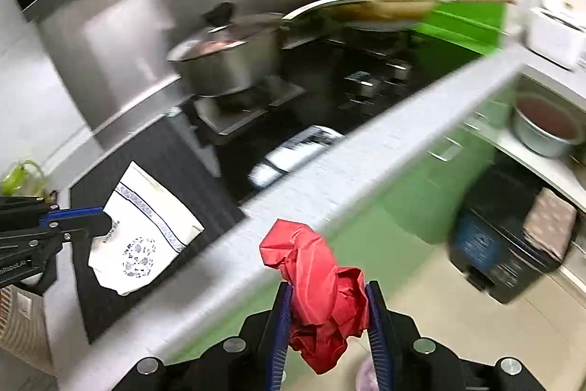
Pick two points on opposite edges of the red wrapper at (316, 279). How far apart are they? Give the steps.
Physical size ≈ 6.4 cm
Opposite edges: (298, 223), (340, 355)
Size in pixels = √((340 − 298)² + (355 − 223)²) = 139 px
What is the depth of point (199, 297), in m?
0.313
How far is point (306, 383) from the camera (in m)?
0.916
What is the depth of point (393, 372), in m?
0.069
